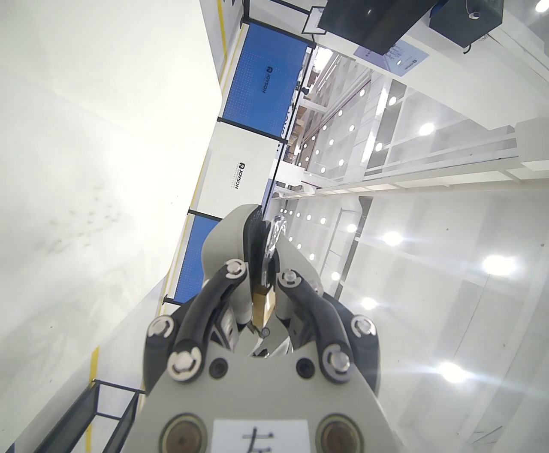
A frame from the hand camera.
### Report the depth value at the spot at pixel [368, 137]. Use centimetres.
864 centimeters

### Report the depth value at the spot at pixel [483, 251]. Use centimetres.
596 centimeters

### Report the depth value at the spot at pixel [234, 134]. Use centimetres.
316 centimeters

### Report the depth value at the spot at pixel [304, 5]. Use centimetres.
231 centimeters

